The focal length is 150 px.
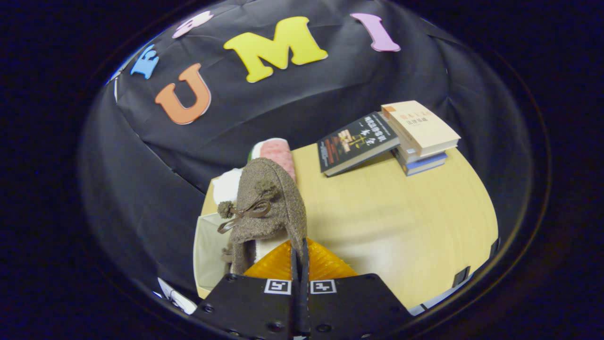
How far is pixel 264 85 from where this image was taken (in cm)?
51.3

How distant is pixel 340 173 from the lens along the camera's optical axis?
1.566 ft

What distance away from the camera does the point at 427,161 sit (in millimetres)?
345

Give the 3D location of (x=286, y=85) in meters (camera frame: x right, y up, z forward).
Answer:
(-0.082, 0.412, 0.522)

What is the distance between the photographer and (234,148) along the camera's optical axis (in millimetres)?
715

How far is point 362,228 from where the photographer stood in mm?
343

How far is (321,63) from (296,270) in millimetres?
695

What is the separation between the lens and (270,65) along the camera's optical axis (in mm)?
445

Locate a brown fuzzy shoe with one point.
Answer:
(266,207)

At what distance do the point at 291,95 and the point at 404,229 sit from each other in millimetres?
671

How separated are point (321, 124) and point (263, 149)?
0.337 metres

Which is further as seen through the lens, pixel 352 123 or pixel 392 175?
pixel 352 123

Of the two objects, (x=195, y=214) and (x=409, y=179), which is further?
(x=195, y=214)

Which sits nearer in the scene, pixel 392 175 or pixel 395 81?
pixel 392 175

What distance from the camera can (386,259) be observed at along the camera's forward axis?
0.851 feet

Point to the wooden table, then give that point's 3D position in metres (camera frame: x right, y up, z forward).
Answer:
(401, 222), at (0.240, -0.144, 0.310)

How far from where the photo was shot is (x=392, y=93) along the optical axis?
562 mm

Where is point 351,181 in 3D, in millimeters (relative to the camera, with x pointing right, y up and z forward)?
(139, -30, 456)

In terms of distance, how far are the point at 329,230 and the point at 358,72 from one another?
0.700 metres

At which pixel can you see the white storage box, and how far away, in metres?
(207,250), 0.300 metres
